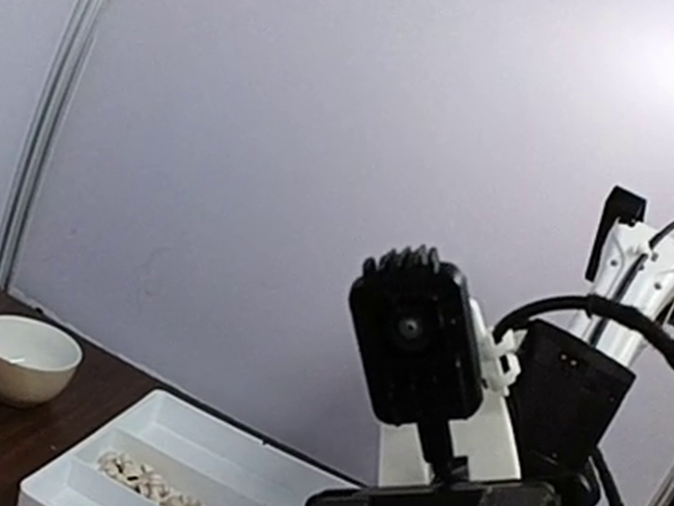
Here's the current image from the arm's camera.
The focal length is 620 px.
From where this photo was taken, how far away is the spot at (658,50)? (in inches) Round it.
The depth is 27 in.

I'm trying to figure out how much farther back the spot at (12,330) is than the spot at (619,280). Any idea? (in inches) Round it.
9 in behind.

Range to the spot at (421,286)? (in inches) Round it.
7 in, roughly.

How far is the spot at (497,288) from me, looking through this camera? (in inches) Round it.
Depth: 30 in.

